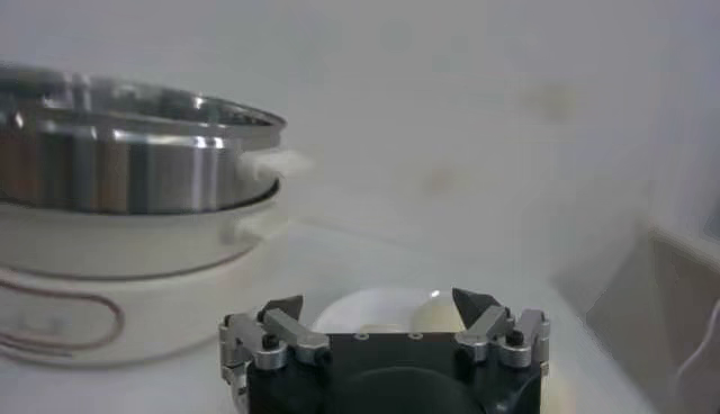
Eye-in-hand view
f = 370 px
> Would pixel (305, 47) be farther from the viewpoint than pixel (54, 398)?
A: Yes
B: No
A
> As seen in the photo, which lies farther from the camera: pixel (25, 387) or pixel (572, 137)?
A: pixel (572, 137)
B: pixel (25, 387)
A
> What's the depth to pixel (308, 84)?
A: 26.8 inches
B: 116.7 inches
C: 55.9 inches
A
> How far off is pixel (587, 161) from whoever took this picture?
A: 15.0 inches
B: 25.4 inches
B
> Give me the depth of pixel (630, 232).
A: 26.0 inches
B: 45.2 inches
A
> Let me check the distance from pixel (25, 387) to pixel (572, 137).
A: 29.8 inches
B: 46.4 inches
A
